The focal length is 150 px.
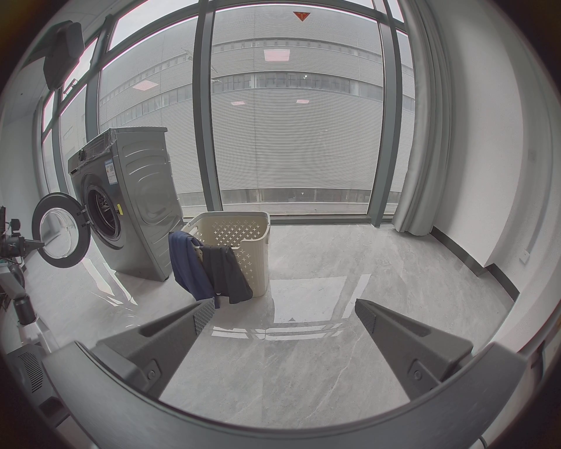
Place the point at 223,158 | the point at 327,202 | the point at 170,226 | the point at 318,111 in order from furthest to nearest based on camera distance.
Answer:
the point at 327,202 → the point at 223,158 → the point at 318,111 → the point at 170,226

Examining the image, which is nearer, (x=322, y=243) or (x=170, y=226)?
(x=170, y=226)

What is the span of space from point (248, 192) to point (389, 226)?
1404 mm

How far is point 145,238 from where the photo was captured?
0.605 meters

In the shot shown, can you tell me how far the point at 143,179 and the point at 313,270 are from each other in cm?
104.9

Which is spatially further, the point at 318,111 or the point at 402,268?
the point at 318,111

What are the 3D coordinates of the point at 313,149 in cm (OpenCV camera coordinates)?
(26.3, -60.7, 115.1)

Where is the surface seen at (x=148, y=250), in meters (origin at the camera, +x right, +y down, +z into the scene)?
(-0.684, 0.139, 0.624)

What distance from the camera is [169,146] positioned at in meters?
1.049

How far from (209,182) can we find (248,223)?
1.989ft

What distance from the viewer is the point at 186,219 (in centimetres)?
136.2

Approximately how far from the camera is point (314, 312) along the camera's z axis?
0.625m

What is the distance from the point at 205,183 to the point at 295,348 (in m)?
1.193

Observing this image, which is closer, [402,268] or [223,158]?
[402,268]

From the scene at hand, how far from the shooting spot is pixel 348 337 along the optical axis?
503mm

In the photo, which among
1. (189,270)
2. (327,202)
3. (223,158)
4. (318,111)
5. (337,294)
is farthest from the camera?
(327,202)

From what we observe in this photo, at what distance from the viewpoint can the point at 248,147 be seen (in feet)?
3.702

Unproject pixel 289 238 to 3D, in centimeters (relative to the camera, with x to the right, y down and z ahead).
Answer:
(6.4, 11.5, 117.8)

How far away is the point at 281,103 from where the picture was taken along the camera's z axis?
38.17 inches

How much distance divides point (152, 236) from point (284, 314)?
30.74 inches

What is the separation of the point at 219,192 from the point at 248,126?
615 millimetres

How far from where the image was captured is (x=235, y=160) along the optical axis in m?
1.174

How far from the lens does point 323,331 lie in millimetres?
538
